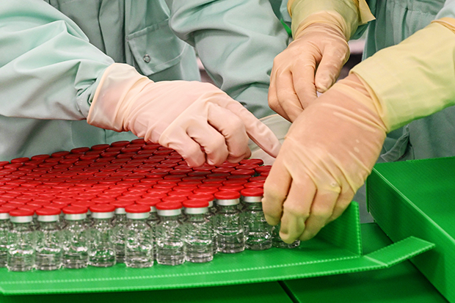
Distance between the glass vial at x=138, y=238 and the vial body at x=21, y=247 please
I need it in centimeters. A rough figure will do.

~11 cm

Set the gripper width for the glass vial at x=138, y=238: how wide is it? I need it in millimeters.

25 mm, roughly.

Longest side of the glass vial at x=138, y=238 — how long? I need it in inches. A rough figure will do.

It measures roughly 2 in.

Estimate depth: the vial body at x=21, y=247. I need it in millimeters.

Roughly 599 mm from the viewpoint.

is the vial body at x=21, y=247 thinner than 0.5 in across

nope

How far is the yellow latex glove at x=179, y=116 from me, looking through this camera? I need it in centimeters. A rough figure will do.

It's roughly 68 cm from the lens.

